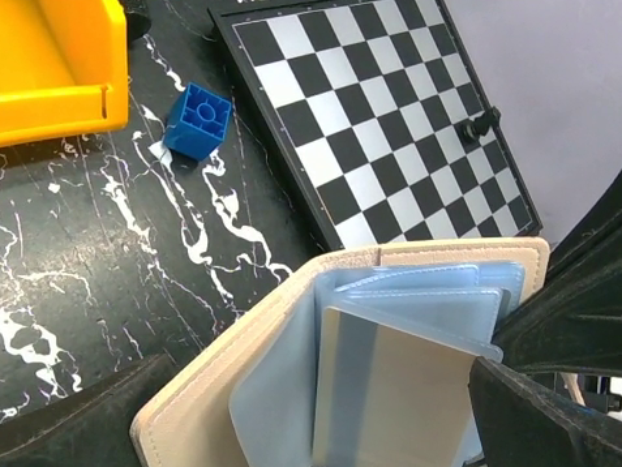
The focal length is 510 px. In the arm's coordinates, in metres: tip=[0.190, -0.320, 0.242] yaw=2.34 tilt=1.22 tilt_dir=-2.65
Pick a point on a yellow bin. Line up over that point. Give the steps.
Yellow bin: pixel (21, 65)
Spot straight below the gripper: (291, 375)
Offset right in the image ≈ -0.080 m
Offset up in the image ≈ 0.207 m
Image right, in the arm's axes = (cos(yaw), sin(yaw)) = (cos(2.34), sin(2.34)) = (-0.696, 0.718)
Image up, in the arm's axes = (-sin(yaw), cos(yaw)) = (-0.718, -0.696)
Move = offset right × image right + offset up × image up = -0.080 × (-0.696, 0.718) + 0.207 × (-0.718, -0.696) = (-0.093, -0.202) m
Goal = tip + move = (0.190, -0.320) + (-0.093, -0.202) = (0.097, -0.522) m
Length of the move = √((-0.093)² + (-0.202)²) = 0.222 m
Lined up before the move (within 0.02 m)? 0.222 ≥ 0.02, so no
